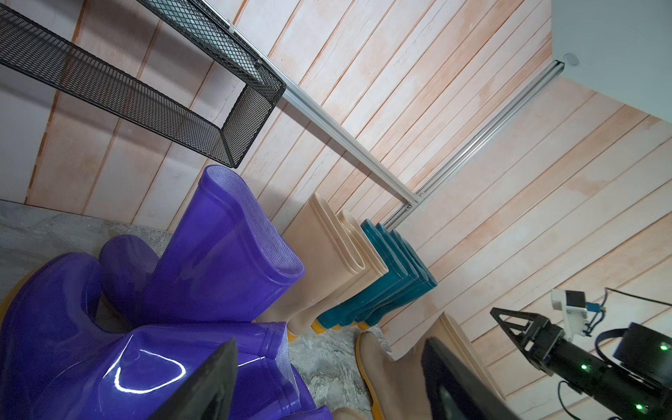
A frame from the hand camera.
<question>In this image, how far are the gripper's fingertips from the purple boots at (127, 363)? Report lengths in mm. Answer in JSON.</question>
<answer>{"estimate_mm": 232}</answer>
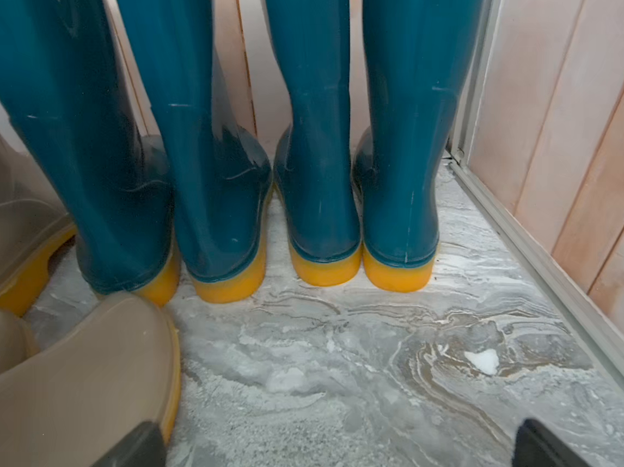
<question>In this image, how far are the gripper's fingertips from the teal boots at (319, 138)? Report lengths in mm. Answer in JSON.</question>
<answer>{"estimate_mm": 158}</answer>
